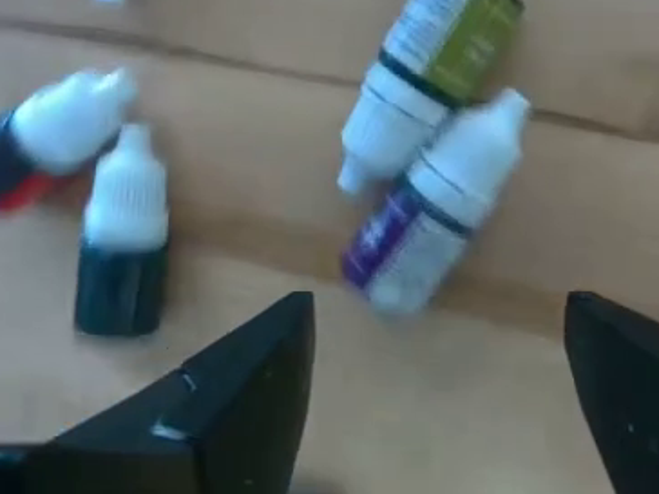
Estimate how far from the lens the spot at (169, 475) is. Roughly is fine.
Answer:
6 cm
Estimate how far from the lens the dark bottle at (122, 241) is. Roughly is fine.
Answer:
14 cm
Estimate how far from the lens the spot at (506, 91) is. Roughly is fine.
Answer:
11 cm
Estimate how far from the lens the spot at (612, 125) is. Roughly is fine.
Answer:
11 cm
Estimate how far from the lens the spot at (230, 388) is. Roughly is fine.
Answer:
7 cm
Estimate how far from the lens the spot at (252, 22) is. Roughly is fine.
Answer:
13 cm
